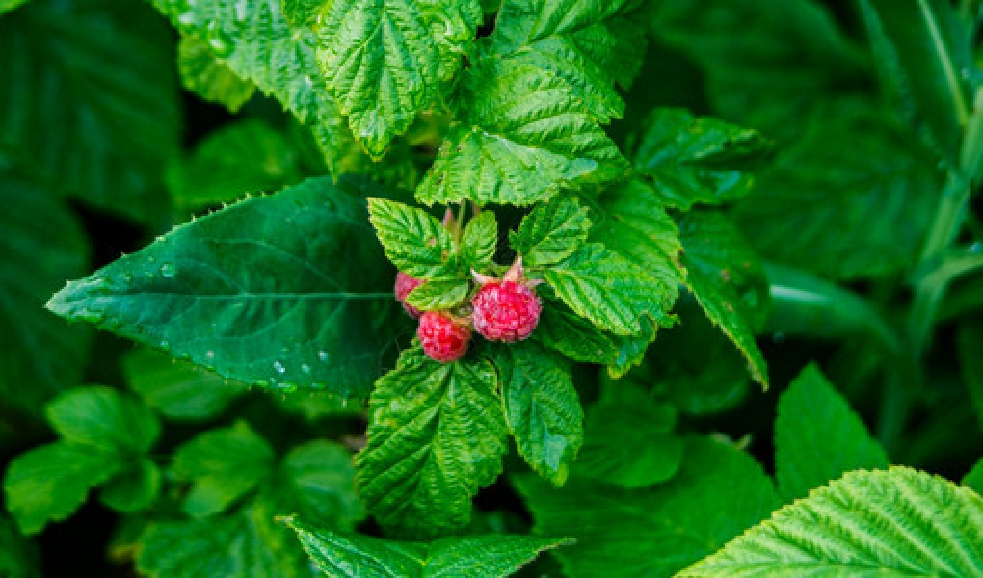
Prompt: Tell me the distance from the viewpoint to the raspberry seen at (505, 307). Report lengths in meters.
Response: 0.321m

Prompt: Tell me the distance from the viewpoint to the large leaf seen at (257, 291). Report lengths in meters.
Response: 0.354m

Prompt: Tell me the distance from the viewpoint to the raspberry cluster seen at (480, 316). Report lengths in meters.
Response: 0.325m

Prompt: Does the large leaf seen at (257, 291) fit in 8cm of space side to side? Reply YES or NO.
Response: YES

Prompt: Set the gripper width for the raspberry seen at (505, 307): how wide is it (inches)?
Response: 0.6in

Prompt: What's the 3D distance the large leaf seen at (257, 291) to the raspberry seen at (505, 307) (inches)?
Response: 2.7in

